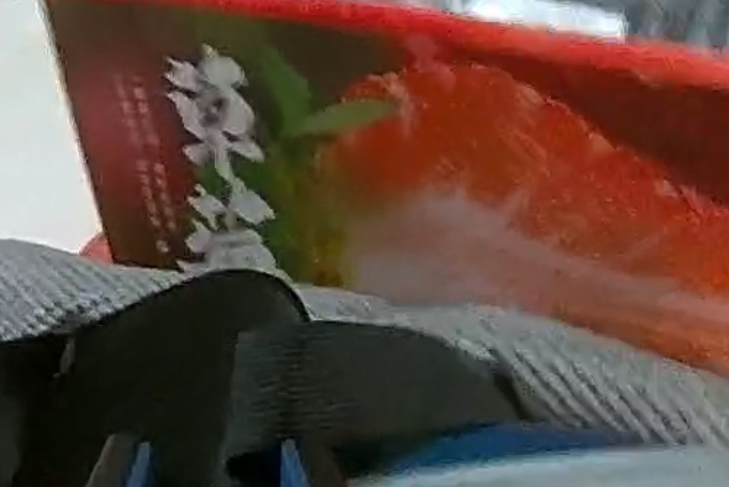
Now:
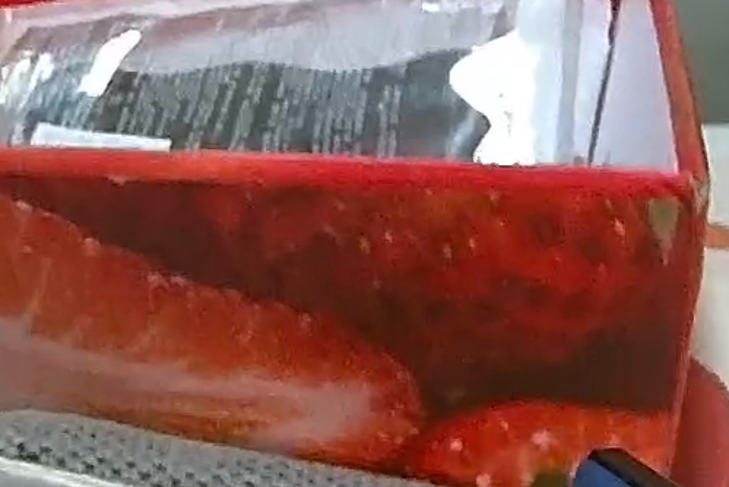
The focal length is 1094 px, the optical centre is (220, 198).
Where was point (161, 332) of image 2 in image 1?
[658, 246]
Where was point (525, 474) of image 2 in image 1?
out of view
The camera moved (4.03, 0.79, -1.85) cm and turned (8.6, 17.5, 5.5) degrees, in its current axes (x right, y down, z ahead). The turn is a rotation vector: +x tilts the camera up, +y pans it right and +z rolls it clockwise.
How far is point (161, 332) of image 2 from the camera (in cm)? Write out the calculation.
Match in image 1: (658, 246)
Lens distortion: too large to triangulate
Depth by eye ≈ 25.9 cm
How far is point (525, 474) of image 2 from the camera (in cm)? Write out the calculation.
Match in image 1: out of view, so can't triangulate
Depth by eye ≈ 24.6 cm
